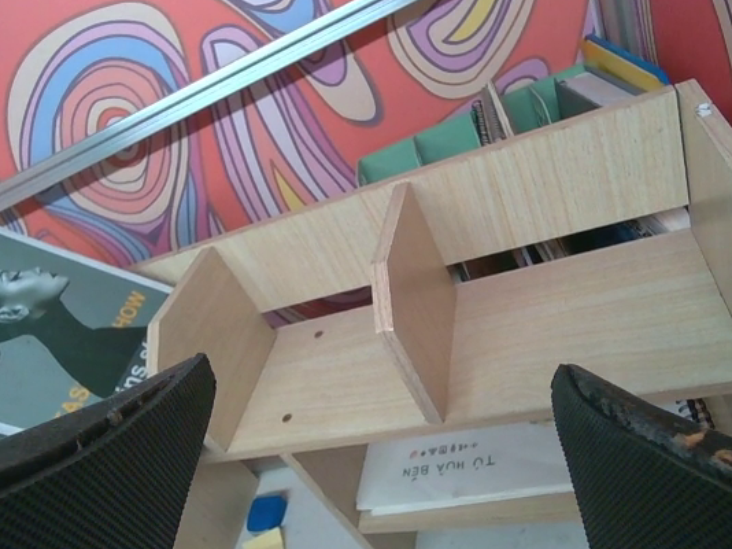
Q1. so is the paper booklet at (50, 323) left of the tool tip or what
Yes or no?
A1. Yes

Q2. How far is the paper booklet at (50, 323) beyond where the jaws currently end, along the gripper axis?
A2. 18.0cm

